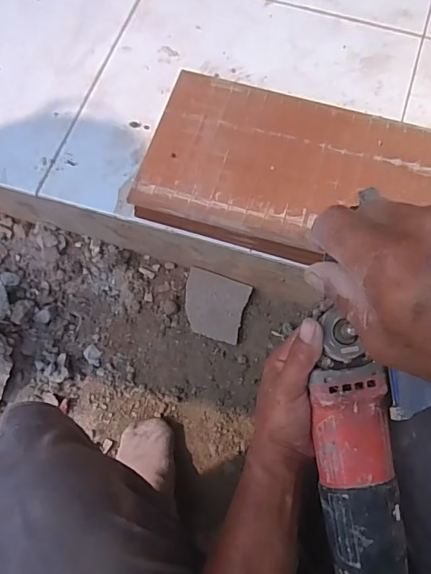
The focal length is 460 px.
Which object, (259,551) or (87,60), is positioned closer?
(259,551)

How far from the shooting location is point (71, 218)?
82.9cm

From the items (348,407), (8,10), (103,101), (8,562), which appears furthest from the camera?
(8,10)

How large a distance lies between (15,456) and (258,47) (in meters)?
0.79

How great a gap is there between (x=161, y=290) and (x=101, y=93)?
33.5 centimetres

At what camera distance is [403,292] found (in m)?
0.19

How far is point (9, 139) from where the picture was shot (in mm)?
801

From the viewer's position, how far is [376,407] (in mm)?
339

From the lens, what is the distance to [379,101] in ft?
2.61

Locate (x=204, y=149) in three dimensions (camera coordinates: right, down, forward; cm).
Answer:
(-0.8, -19.2, 71.8)

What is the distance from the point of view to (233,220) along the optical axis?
658mm

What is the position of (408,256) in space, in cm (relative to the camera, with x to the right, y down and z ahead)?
(8.2, -1.1, 18.6)

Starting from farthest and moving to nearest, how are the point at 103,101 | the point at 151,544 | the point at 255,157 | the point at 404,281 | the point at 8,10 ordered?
the point at 8,10
the point at 103,101
the point at 255,157
the point at 151,544
the point at 404,281

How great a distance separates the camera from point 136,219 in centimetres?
72.2

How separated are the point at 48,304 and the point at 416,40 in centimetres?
79.2

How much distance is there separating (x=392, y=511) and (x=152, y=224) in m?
0.53

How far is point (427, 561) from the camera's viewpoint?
346mm

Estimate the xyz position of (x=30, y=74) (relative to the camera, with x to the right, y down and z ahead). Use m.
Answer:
(-0.295, -0.337, 0.860)

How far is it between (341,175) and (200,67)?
0.33 meters

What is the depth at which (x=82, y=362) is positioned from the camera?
2.512ft

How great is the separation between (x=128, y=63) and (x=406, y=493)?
802mm

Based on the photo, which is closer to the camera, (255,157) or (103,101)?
(255,157)

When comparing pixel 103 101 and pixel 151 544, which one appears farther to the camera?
pixel 103 101
